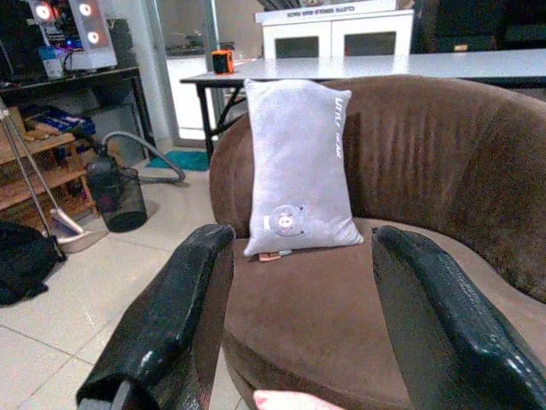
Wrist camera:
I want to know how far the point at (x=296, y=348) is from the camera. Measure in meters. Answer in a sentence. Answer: The photo places the point at (x=296, y=348) at a depth of 0.606 m.
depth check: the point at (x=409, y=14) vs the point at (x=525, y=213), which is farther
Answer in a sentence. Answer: Of the pair the point at (x=409, y=14) and the point at (x=525, y=213), the one farther out is the point at (x=409, y=14).
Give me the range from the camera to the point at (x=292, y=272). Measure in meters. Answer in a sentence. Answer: The point at (x=292, y=272) sits 0.740 m from the camera.
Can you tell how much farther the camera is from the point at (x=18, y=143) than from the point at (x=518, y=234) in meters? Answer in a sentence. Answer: How much farther the point at (x=18, y=143) is than the point at (x=518, y=234) from the camera: 0.670 m.
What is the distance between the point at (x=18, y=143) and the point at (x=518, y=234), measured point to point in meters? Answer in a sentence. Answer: As the crow flies, the point at (x=18, y=143) to the point at (x=518, y=234) is 1.677 m.
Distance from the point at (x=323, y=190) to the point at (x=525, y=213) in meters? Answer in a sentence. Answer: Measured point to point, the point at (x=525, y=213) and the point at (x=323, y=190) are 0.401 m apart.
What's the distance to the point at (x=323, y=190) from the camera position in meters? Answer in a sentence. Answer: The point at (x=323, y=190) is at a depth of 0.785 m.
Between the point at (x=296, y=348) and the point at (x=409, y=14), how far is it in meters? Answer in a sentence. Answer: The point at (x=409, y=14) and the point at (x=296, y=348) sit about 1.469 m from each other.
